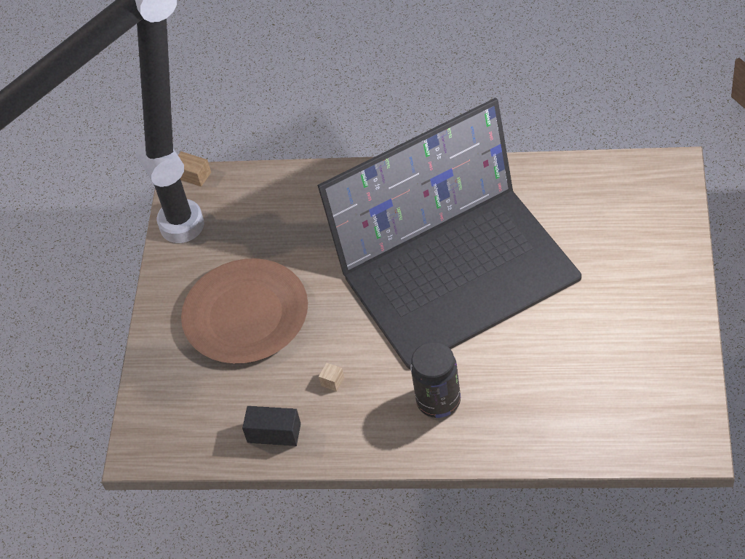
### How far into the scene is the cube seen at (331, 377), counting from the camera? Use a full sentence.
The distance from the camera to the cube seen at (331, 377) is 8.1 feet.

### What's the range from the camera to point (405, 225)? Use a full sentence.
Point (405, 225) appears at a camera distance of 8.6 feet.

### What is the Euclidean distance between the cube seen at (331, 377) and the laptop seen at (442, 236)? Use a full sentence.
The actual distance between the cube seen at (331, 377) and the laptop seen at (442, 236) is close to 1.1 feet.

